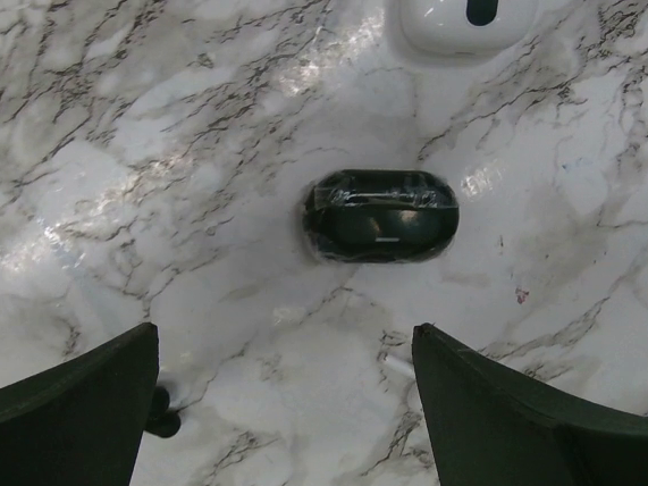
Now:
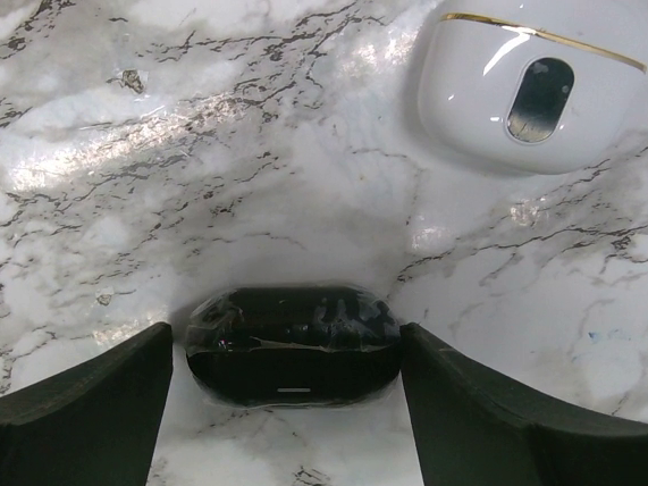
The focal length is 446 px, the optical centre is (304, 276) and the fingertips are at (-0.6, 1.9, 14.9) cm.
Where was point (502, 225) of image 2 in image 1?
[479, 100]
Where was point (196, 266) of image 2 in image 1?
[274, 186]
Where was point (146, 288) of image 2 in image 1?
[241, 214]
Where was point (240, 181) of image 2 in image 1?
[292, 114]
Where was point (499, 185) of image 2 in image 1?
[470, 72]
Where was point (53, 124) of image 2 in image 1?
[155, 105]
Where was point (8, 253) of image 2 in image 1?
[135, 213]
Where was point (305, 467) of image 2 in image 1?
[387, 330]
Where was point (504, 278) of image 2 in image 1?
[492, 139]
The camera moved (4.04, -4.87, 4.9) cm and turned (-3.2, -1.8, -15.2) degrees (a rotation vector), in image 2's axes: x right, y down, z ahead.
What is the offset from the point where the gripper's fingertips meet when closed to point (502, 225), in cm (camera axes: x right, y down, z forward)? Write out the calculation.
In image 1: (479, 100)
Lens distortion: small
With the camera's turn undone = (479, 100) rotated by (3.2, 1.8, 15.2) degrees = (544, 124)
Parallax in y = 124 - 225 = -101 px
Pixels from centre = 124 - 276 = -152 px
Depth = (focal length * move down - pixels from centre * move ahead) / parallax = (446 * (-4.87) - (-152) * 4.9) / (-101) = (-2172.02 - (-744.8)) / (-101) = -1427.22 / (-101) = 14.1 cm
Right of the camera = (x - centre x) * depth / focal length = (502 - 304) * 14.1 / 446 = 6.3 cm
Down from the camera = (y - centre y) * depth / focal length = (225 - 276) * 14.1 / 446 = -1.6 cm
From the fingertips = (right, down, depth) - fingertips = (6.3, -1.6, 14.1) - (-0.6, 1.9, 14.9) = (6.9, -3.5, -0.8) cm
Between the fingers? no
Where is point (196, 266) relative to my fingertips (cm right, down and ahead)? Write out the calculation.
In image 1: (274, 186)
Lens distortion: small
With the camera's turn undone = (274, 186) rotated by (3.2, 1.8, 15.2) degrees = (316, 157)
Parallax in x = 316 - 196 = 120 px
Pixels from centre = 316 - 304 = 12 px
Depth = (focal length * move right - pixels from centre * move ahead) / parallax = (446 * 4.04 - 12 * 4.9) / 120 = (1801.84 - 58.8) / 120 = 1743.04 / 120 = 14.5 cm
Right of the camera = (x - centre x) * depth / focal length = (196 - 304) * 14.5 / 446 = -3.5 cm
Down from the camera = (y - centre y) * depth / focal length = (266 - 276) * 14.5 / 446 = -0.3 cm
From the fingertips = (right, down, depth) - fingertips = (-3.5, -0.3, 14.5) - (-0.6, 1.9, 14.9) = (-2.9, -2.2, -0.4) cm
Between the fingers? maybe
